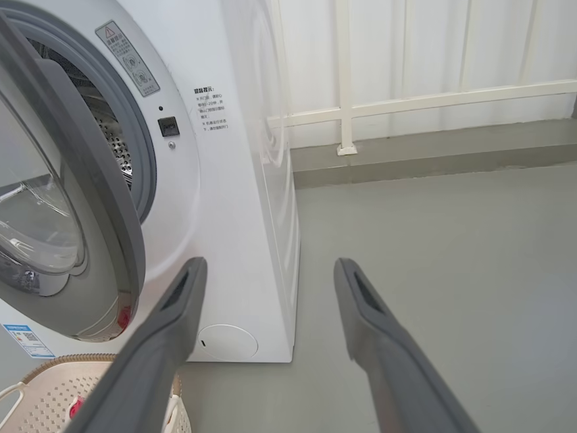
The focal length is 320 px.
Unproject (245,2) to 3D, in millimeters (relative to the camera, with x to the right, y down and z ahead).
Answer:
(-51, -251, 367)

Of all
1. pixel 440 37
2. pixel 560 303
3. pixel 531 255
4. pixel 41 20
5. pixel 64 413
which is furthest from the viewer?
pixel 440 37

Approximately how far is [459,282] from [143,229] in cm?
62.7

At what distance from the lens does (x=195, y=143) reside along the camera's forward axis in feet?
1.184

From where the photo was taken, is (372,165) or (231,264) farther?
(372,165)

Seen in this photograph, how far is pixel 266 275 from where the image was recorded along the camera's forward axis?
0.458 m

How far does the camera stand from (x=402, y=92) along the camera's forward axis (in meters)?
1.112

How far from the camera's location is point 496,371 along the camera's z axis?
0.524m

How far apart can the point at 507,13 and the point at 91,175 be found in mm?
1245

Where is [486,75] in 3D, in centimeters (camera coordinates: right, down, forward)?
(63.8, -45.8, 108.1)

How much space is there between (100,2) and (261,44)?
9.21 inches

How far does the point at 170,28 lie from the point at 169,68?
0.121 feet

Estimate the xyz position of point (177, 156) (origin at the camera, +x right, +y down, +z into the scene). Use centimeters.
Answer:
(-14.0, -7.5, 38.9)

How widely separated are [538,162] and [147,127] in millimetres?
1169

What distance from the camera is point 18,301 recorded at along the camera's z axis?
17.25 inches

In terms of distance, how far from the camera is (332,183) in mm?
1154

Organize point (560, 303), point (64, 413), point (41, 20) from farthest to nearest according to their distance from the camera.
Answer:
point (560, 303) > point (64, 413) > point (41, 20)

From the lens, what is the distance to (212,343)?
54.6cm

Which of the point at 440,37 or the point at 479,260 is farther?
the point at 440,37

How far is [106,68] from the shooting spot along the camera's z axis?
13.19 inches

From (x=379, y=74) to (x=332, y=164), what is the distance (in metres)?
0.337

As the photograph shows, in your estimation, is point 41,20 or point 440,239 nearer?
point 41,20

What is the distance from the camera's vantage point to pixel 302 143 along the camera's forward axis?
1242 millimetres
